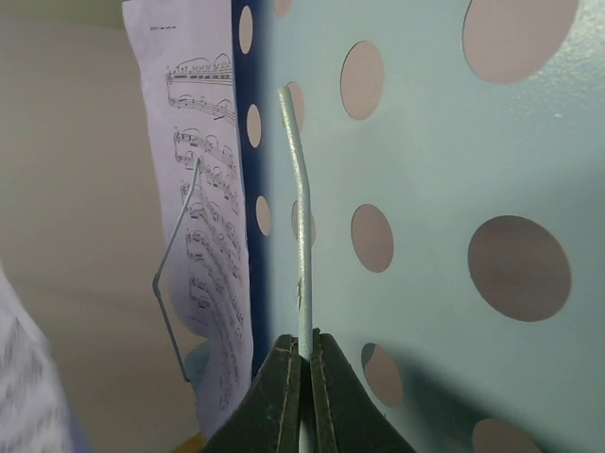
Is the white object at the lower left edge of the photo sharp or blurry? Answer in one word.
Blurry
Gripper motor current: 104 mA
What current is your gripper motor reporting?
My gripper motor is reporting 104 mA.
How far away from the viewer does the spot at <236, 397> sit in centimeters? Round it.
24
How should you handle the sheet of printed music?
I should hold it gently by an edge so that it doesn't crease or tear.
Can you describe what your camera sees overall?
I see a pale blue-grey panel with round holes in it, and a sheet of printed music by its darker blue edge. A thin, pale, bent rod stretches up from my dark gripper, and a plain beige surface fills the left side.
From this vantage point, how far off is the point near <425, 189> in centimeters? Round it.
9
